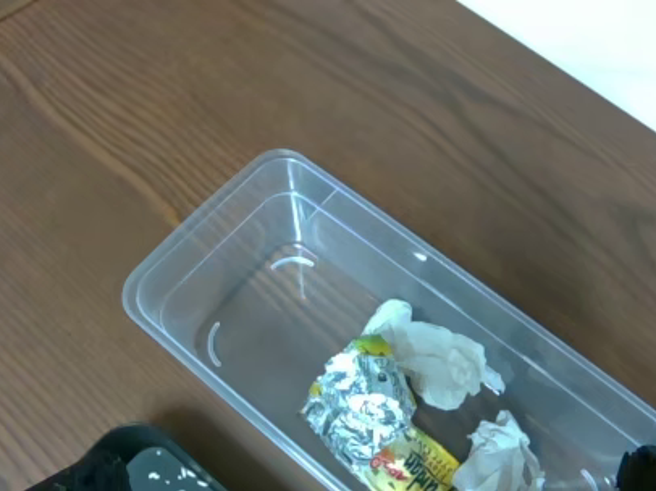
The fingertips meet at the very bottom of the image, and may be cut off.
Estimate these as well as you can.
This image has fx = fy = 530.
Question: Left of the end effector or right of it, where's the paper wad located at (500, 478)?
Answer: To line up with the paper wad located at (500, 478), the gripper must shift right.

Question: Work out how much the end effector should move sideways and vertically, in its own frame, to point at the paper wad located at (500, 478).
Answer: The sideways and vertical offset from the gripper's axis to the paper wad located at (500, 478) is 78 millimeters right and 169 millimeters down.

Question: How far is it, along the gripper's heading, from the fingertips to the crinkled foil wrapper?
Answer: The approach depth from the fingertips to the crinkled foil wrapper is about 181 millimeters.

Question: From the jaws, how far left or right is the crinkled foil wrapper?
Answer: To be in line with the crinkled foil wrapper, the fingertips should slide 7 millimeters left.

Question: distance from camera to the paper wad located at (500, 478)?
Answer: The paper wad located at (500, 478) has a depth from the camera of 317 millimeters.

